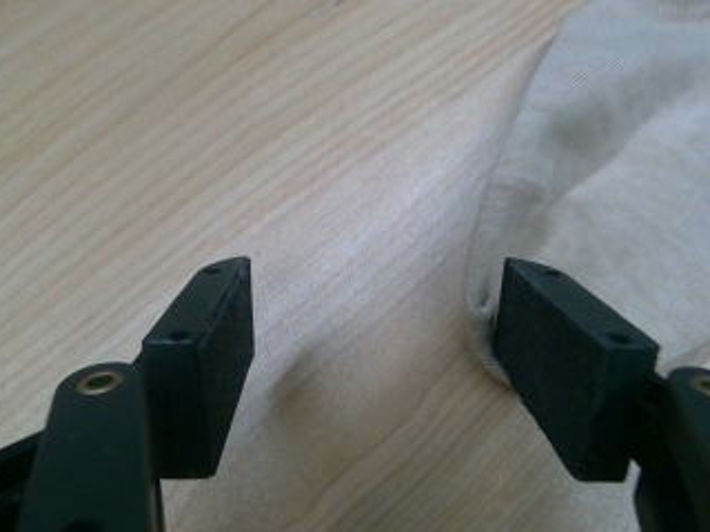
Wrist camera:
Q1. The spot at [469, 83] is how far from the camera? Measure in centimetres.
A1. 15.2 centimetres

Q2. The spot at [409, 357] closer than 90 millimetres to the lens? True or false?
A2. false

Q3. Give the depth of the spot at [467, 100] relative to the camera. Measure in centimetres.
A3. 14.9 centimetres

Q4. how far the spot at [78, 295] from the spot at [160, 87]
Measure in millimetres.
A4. 78 millimetres

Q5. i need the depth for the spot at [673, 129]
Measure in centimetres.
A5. 12.7 centimetres

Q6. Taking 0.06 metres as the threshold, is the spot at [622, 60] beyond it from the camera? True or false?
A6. true

